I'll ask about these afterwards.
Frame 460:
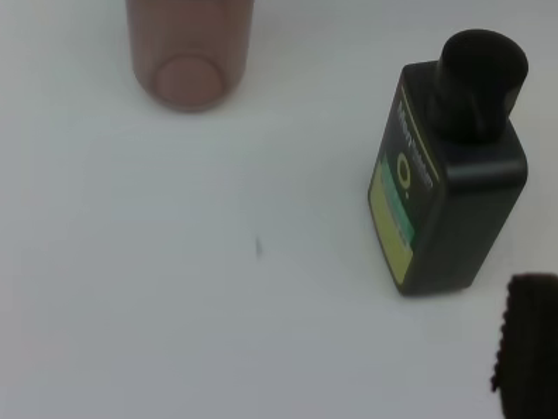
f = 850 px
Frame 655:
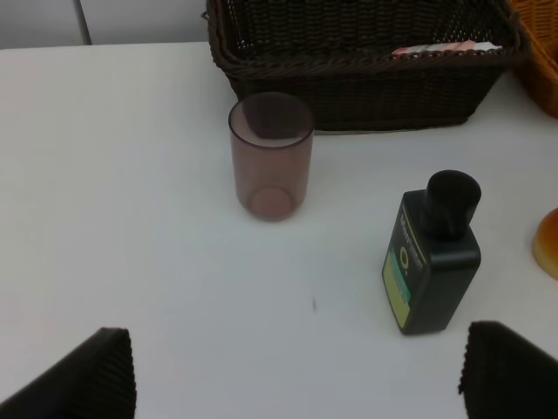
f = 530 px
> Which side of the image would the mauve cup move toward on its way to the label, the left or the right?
Right
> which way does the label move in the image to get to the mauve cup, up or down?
Up
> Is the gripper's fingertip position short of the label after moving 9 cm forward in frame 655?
Yes
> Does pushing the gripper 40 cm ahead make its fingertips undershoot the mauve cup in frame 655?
No
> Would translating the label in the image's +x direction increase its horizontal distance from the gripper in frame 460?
Yes
